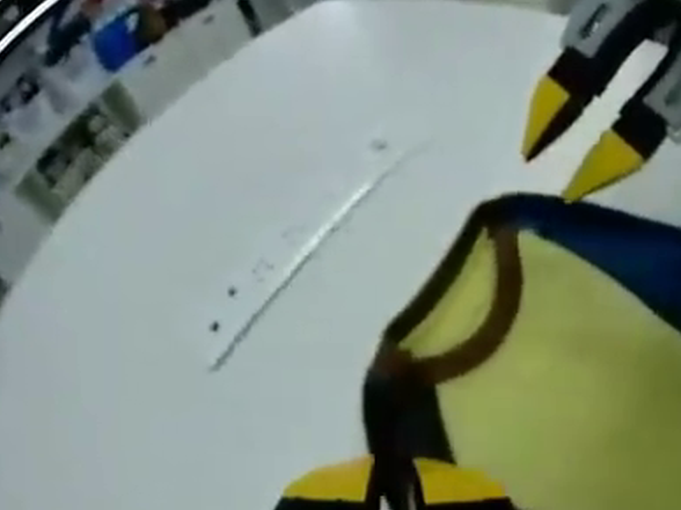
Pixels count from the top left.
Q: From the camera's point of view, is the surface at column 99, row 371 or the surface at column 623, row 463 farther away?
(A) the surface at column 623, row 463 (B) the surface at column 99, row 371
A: B
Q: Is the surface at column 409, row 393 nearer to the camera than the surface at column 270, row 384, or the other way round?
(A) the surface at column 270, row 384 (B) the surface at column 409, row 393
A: B
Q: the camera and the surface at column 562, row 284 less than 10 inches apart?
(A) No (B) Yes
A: B
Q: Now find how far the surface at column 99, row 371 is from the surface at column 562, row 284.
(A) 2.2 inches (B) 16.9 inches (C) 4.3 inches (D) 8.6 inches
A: B
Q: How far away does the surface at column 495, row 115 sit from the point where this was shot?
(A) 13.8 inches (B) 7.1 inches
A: A
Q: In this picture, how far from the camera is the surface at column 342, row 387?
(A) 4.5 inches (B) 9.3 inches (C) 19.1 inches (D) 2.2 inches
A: B
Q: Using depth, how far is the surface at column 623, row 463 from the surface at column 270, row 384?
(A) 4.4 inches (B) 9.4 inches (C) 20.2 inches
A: B
